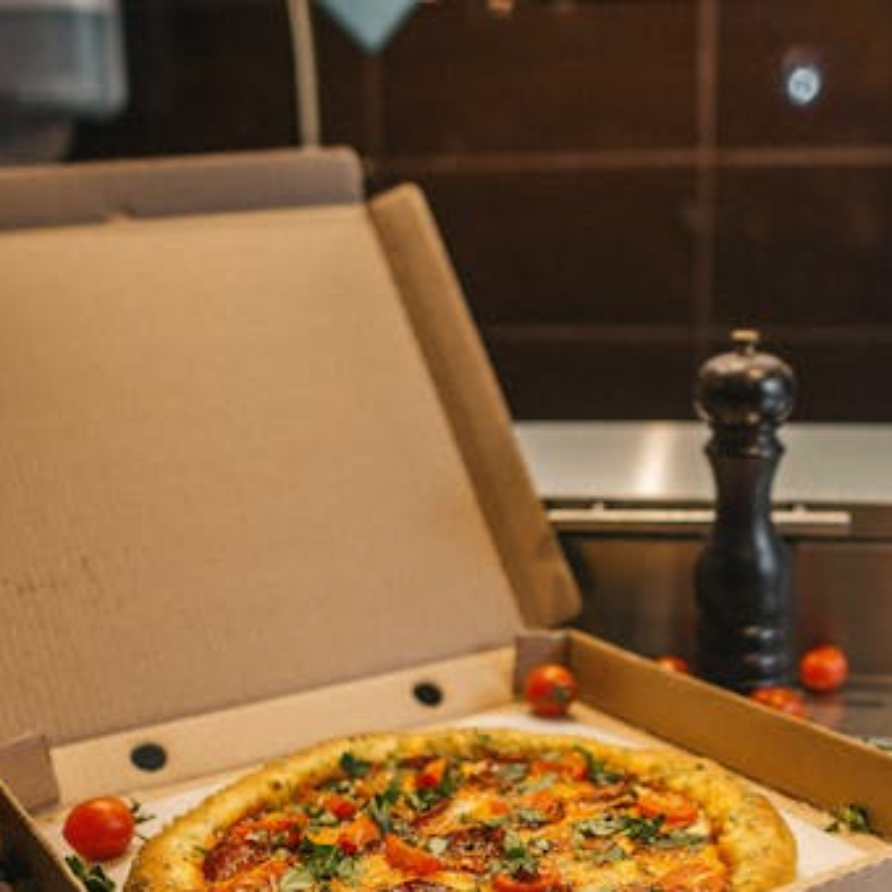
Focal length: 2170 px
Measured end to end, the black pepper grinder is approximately 174mm.
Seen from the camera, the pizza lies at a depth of 863mm.
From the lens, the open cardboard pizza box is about 1017mm away.
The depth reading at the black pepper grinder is 1043mm.
